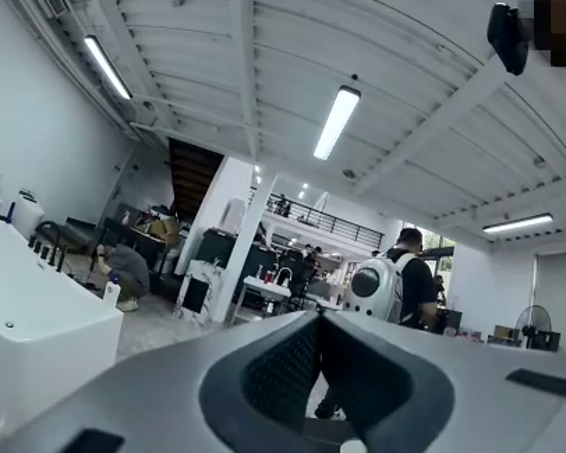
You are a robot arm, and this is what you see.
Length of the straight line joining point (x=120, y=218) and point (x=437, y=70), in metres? roughly 4.379 m
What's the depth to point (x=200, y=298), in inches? roughly 105.3 in
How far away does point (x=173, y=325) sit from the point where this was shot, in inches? roughly 92.9 in
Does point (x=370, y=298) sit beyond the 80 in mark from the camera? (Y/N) N
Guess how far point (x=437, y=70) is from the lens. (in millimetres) roughly 1106 mm
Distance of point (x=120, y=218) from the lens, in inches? roughly 119.4 in
